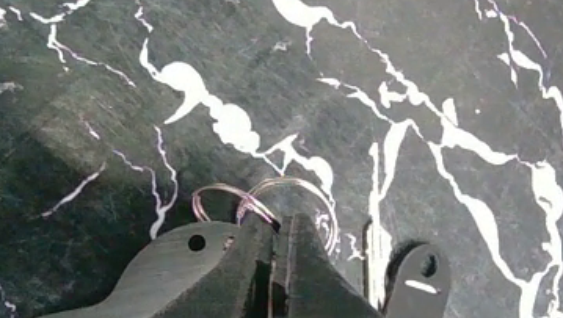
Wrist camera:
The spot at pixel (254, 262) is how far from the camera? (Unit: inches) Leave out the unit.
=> 4.3
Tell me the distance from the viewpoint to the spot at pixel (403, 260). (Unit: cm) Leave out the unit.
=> 18.2
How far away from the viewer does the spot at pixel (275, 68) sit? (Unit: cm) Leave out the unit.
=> 16.2
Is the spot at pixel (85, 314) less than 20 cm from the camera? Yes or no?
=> Yes.
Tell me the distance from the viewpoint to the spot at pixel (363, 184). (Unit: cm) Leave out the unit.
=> 17.7
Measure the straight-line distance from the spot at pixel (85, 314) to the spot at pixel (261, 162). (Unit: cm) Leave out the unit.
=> 5.1
